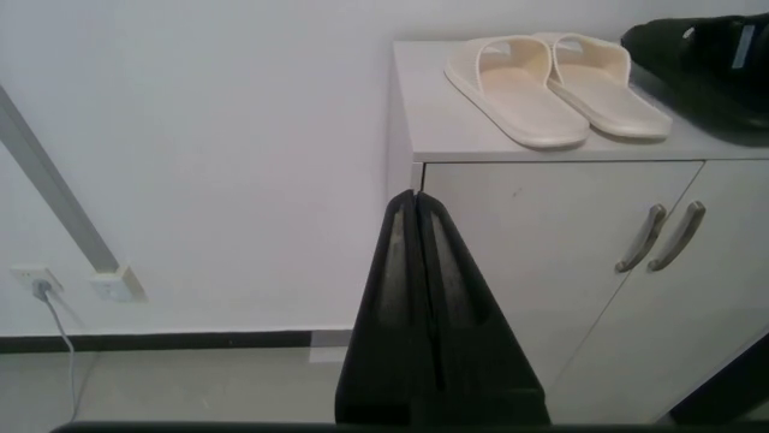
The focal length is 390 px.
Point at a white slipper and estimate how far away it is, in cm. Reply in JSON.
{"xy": [589, 79], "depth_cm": 32.9}
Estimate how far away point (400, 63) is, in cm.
38.6
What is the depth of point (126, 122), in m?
0.489
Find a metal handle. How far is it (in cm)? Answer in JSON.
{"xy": [647, 236], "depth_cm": 32.4}
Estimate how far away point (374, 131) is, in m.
0.513
